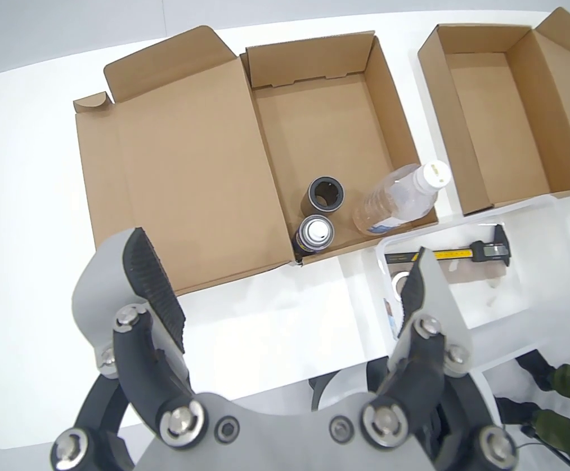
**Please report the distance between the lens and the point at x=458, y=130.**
0.420 m.

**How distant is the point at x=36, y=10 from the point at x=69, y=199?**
1.730 m.

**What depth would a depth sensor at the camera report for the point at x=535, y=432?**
1.020 m.

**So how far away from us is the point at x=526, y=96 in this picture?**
0.484 m.

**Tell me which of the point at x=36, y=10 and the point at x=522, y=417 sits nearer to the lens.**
The point at x=522, y=417.

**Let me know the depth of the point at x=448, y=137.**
0.450 m.

